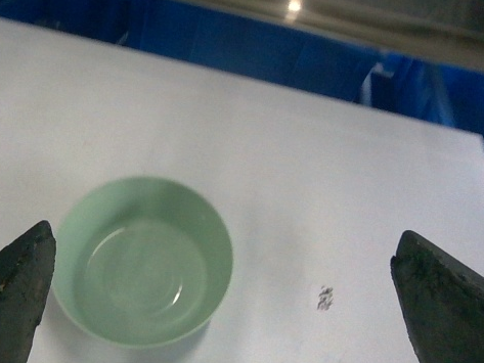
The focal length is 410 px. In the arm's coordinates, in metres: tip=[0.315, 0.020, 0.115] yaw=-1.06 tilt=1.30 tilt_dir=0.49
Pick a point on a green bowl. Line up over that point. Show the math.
Green bowl: at (142, 261)
Where the gripper would land: below the image
Offset right in the image: about -0.027 m
Offset up in the image: about 0.103 m
Image right, in the arm's axes = (cos(yaw), sin(yaw)) = (cos(-1.06), sin(-1.06)) = (0.489, -0.872)
Image up, in the arm's axes = (-sin(yaw), cos(yaw)) = (0.872, 0.489)
Move = offset right * image right + offset up * image up = -0.027 * (0.489, -0.872) + 0.103 * (0.872, 0.489) = (0.077, 0.074) m
Target = tip + move = (0.315, 0.020) + (0.077, 0.074) = (0.392, 0.094) m
Length of the move = sqrt(0.077^2 + 0.074^2) = 0.107 m
Lined up to begin with (within 0.02 m)? 0.107 >= 0.02, so no
